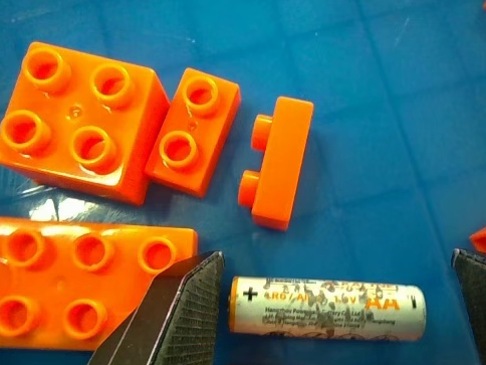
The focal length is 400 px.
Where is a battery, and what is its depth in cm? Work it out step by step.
Pixel: (326, 309)
Edge pixels: (229, 304), (426, 313)
Size in pixels = √((426 − 229)² + (313 − 304)²) = 197 px
Physical size ≈ 4.9 cm
Depth = focal length × physical size ÷ size in pixels = 400 × 4.9 ÷ 197 = 9.9 cm
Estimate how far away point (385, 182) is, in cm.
11.7
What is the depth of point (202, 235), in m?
0.110
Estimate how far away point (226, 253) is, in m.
0.110
